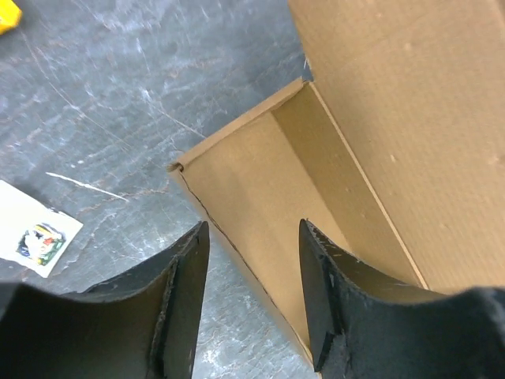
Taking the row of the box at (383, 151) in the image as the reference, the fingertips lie below it.
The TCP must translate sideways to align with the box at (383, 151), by 75 mm to the right.
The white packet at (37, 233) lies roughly 189 mm from the fingertips.
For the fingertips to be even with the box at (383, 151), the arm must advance 49 mm.
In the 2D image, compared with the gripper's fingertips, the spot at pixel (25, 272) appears lower.
